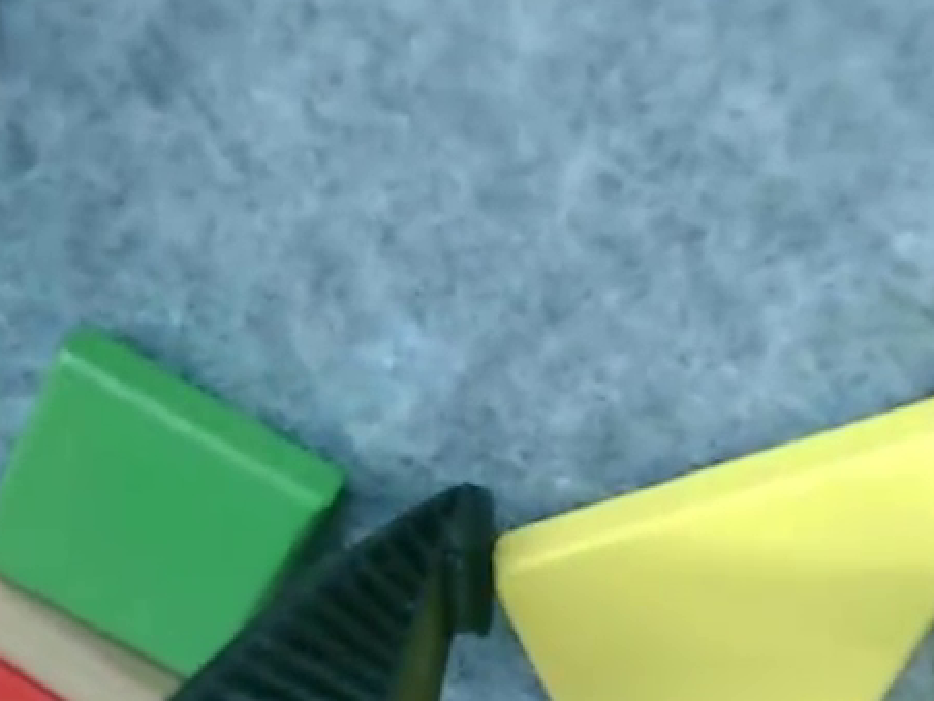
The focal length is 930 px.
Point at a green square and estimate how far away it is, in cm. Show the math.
Pixel: (147, 511)
Opposite edges: (21, 437), (270, 579)
Size in the image = √((270 - 21)² + (579 - 437)²) = 287 px
Physical size ≈ 3.3 cm
Distance = focal length · physical size / size in the image = 930 · 3.3 / 287 = 10.7 cm
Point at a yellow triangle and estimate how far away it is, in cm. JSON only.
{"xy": [718, 621], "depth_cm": 11.0}
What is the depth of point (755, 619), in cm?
10.9
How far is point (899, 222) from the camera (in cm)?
9.9
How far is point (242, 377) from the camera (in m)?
0.112
